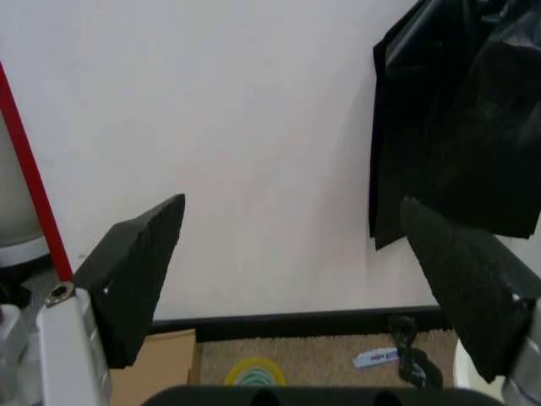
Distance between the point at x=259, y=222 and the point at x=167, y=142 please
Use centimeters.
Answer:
20.6 cm or so.
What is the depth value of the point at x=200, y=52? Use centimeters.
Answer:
The point at x=200, y=52 sits about 44.5 cm away.
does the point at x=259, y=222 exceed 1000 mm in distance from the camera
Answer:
No
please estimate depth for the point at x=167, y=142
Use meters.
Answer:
Around 0.494 m.
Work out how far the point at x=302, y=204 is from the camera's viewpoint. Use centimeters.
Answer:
53.7 cm from the camera.
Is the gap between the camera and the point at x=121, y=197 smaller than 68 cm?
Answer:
Yes
